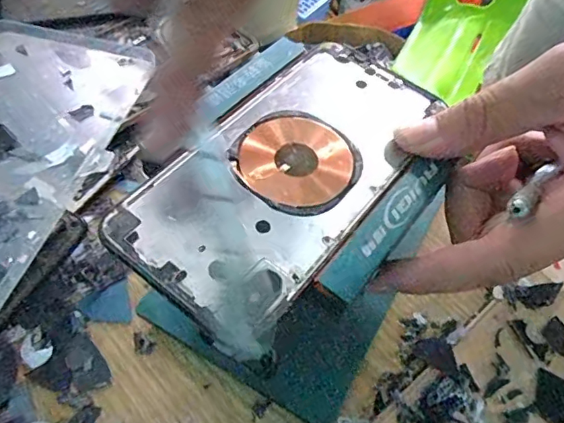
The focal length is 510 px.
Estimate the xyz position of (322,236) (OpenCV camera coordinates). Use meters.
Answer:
(0.016, 0.009, 0.196)

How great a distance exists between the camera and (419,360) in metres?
0.238

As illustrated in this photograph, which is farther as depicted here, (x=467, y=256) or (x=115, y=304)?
(x=115, y=304)

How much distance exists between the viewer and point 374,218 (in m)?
0.202

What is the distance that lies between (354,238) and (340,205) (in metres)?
0.016

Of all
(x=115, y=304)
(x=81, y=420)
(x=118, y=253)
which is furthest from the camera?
(x=115, y=304)

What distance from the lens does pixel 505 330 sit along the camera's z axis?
246 mm

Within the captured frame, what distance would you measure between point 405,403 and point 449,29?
87.0 cm

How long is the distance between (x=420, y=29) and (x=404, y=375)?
788mm

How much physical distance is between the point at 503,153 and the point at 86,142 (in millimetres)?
195

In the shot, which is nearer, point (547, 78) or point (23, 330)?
point (547, 78)

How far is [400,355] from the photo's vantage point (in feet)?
0.786

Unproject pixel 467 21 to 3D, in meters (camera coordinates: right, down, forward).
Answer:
(0.341, -0.349, 0.937)

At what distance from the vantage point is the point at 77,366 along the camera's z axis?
226 millimetres

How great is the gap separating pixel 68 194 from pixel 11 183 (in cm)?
2.9

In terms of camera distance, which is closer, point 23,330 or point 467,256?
point 467,256

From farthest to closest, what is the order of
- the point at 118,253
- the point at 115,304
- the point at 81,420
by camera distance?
1. the point at 115,304
2. the point at 81,420
3. the point at 118,253

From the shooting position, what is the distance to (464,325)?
0.247 meters

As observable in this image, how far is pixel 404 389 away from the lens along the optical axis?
229 mm

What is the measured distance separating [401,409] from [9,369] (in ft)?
0.565

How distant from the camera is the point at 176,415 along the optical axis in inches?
8.59

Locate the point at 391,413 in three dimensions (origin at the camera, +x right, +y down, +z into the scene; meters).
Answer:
(0.047, 0.087, 0.221)

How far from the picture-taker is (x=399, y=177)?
21.6 cm
